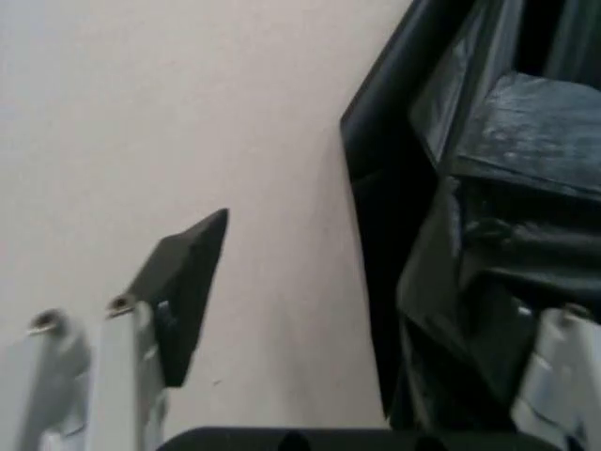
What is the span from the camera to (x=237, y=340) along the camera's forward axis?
27.6cm

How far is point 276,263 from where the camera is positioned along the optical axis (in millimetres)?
257

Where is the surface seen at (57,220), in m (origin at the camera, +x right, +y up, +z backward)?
(-0.172, 0.005, -0.215)

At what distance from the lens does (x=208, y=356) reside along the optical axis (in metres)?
0.277

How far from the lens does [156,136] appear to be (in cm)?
20.0

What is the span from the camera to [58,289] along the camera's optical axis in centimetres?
23.3

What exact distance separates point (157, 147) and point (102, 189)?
44mm

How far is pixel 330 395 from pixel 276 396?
0.190ft

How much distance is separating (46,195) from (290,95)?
0.176 metres

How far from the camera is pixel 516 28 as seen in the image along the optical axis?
0.535ft

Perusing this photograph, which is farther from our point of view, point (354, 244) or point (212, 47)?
point (354, 244)

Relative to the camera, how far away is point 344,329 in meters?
0.297

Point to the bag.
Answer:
(488, 216)

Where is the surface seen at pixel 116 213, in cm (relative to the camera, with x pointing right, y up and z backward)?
(-12.8, 0.8, -21.3)

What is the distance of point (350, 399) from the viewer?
33.3 cm

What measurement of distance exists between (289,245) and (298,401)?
0.143 m
